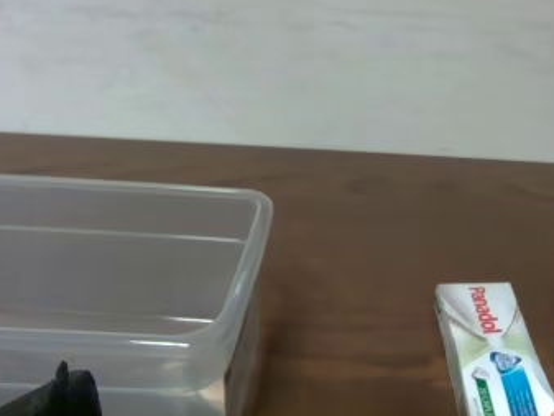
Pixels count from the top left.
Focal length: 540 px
(1) How far does the camera sit from the point at (553, 367)?
(A) 20.6cm
(B) 31.5cm
Solution: (B) 31.5cm
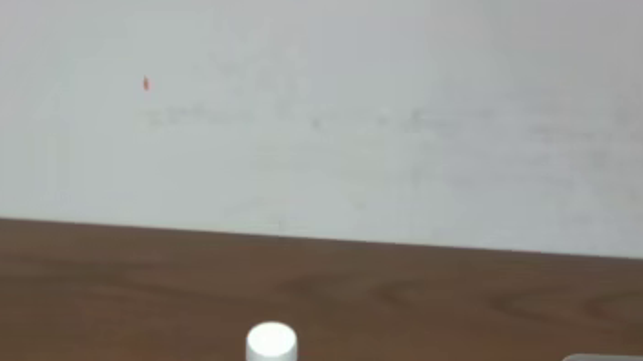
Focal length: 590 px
(2) How far does the camera sit from the point at (82, 343)?
(A) 170.5cm
(B) 91.2cm
(C) 319.0cm
(D) 48.7cm
Solution: (D) 48.7cm
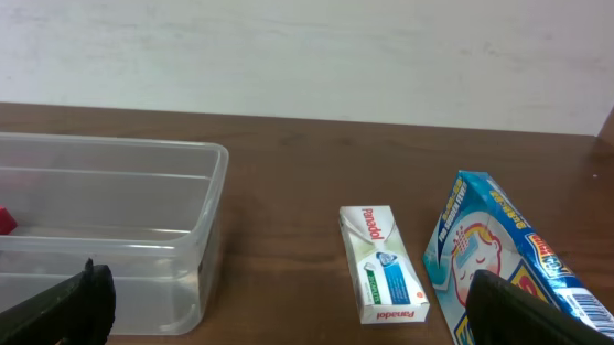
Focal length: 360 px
(3) How far does the camera sit from the point at (491, 228)?
(A) 38.3cm
(B) 25.5cm
(C) 57.5cm
Solution: (B) 25.5cm
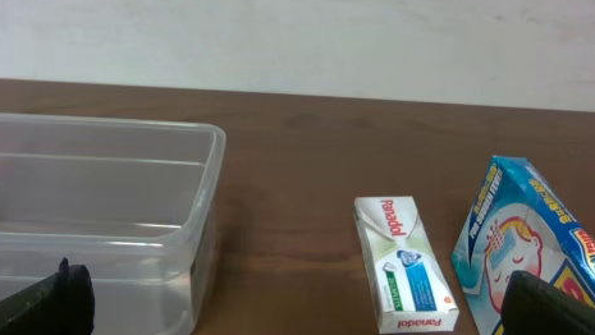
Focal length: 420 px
(4) How far does the camera sit from the point at (44, 298)?
(A) 7.8cm
(B) 12.0cm
Solution: (A) 7.8cm
